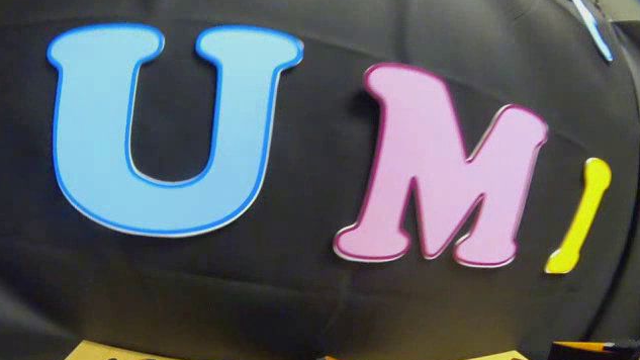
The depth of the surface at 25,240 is 0.338m.
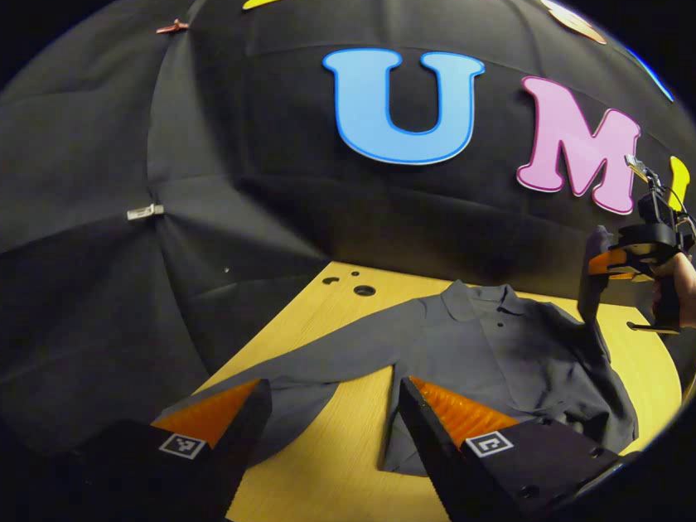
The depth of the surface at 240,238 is 0.697m.
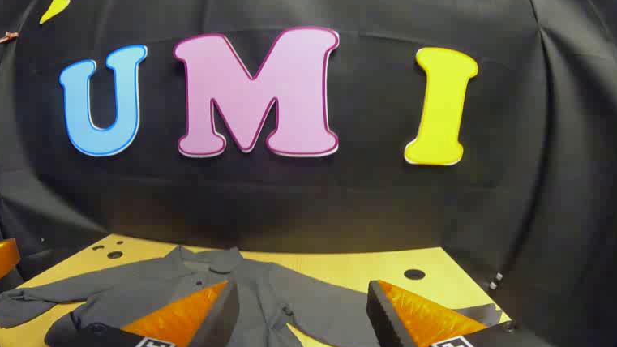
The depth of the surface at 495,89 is 0.503m.
